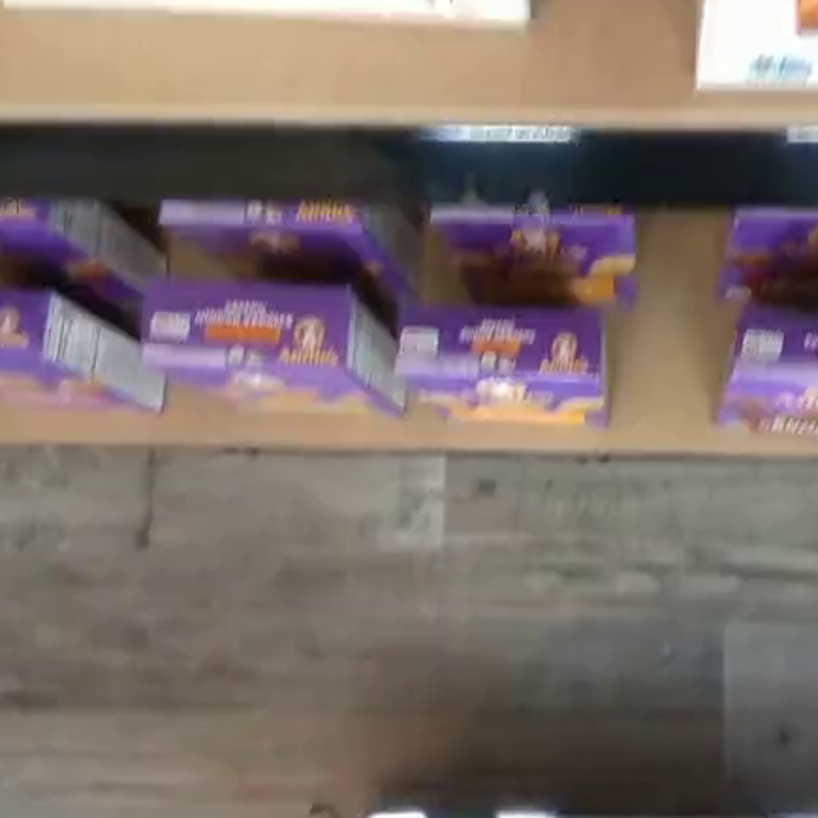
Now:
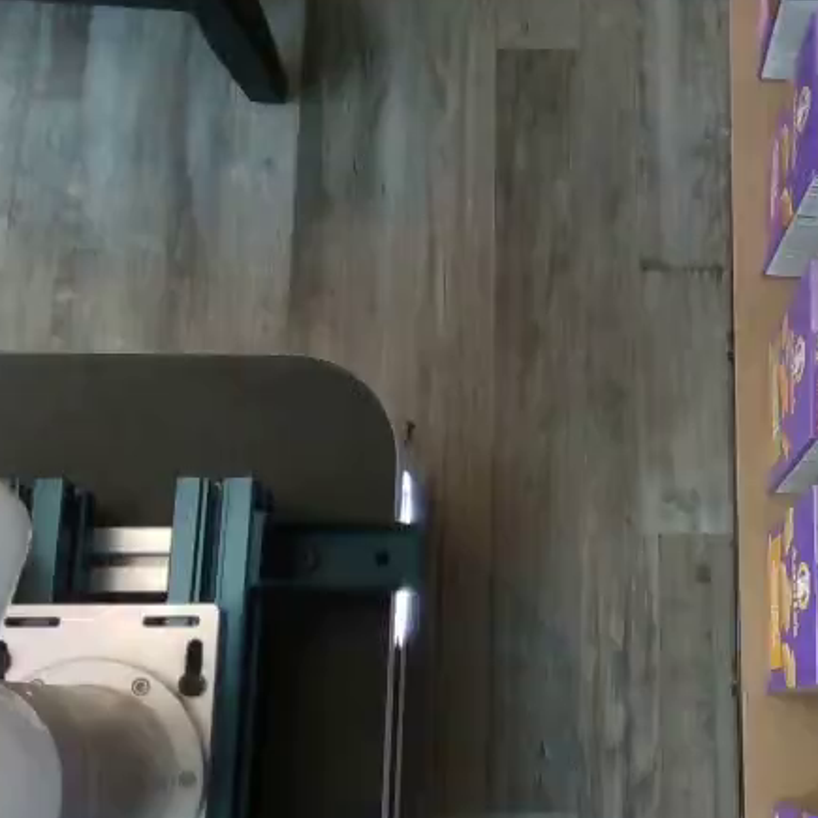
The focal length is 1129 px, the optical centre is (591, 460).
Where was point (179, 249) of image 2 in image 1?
hidden
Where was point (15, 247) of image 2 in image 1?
hidden
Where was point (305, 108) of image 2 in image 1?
out of view
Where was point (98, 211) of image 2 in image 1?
hidden
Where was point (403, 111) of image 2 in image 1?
out of view
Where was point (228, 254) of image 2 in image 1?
hidden
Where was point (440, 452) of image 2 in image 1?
hidden
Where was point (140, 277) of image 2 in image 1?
hidden
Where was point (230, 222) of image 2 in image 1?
hidden
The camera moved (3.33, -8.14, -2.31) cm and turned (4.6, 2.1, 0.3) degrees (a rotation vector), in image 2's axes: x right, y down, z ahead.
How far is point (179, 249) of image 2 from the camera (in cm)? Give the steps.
In image 1: hidden, so can't triangulate
Estimated depth ≈ 111.8 cm
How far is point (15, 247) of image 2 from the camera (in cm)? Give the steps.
In image 1: hidden, so can't triangulate
Estimated depth ≈ 112.2 cm
